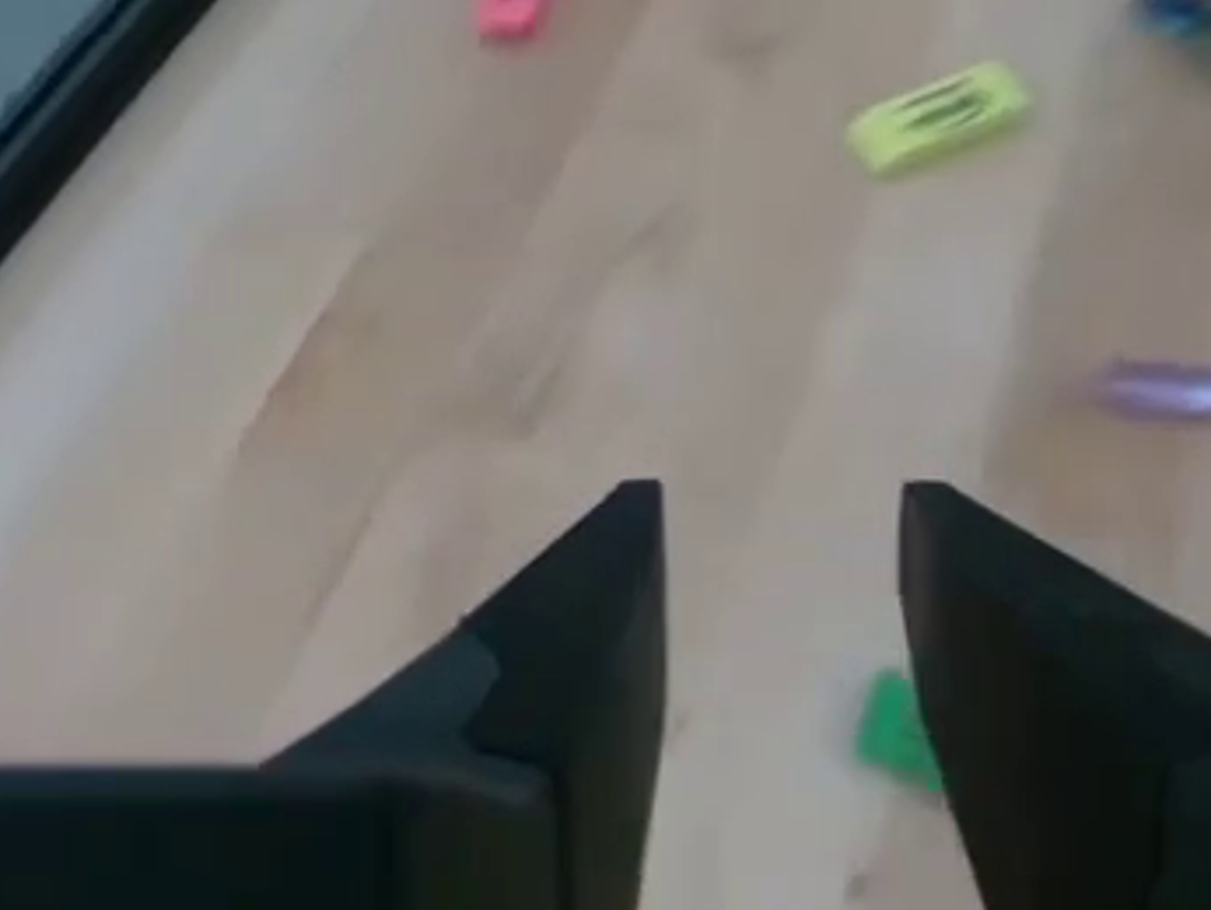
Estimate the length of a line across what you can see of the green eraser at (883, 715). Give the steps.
Actual size ≈ 2.1 cm
Endpoints: (873, 680), (904, 780)
Size in the image = √((904 - 873)² + (780 - 680)²) = 105 px
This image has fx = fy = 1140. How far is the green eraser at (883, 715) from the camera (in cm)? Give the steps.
Depth = focal length × actual size / size in the image = 1140 × 2.1 / 105 = 22.8 cm
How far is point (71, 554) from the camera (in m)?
0.292
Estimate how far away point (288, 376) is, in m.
0.315
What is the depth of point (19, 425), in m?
0.317
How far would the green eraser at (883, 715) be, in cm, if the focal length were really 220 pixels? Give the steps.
Depth = focal length × actual size / size in the image = 220 × 2.1 / 105 = 4.4 cm
